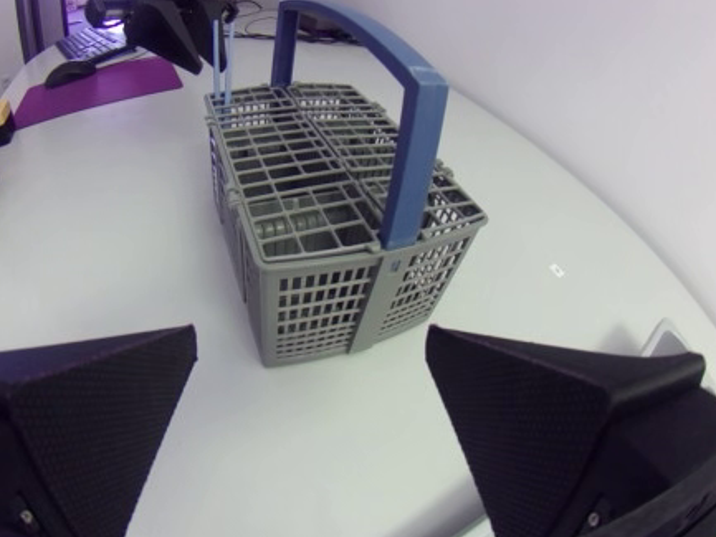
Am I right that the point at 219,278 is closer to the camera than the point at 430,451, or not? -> nope
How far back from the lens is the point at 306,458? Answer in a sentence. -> I'd say 22.4 cm.
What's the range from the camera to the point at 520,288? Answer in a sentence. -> I'd estimate 36.9 cm.
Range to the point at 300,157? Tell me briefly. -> 24.4 cm.
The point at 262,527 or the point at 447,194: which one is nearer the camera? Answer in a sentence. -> The closer one is the point at 262,527.
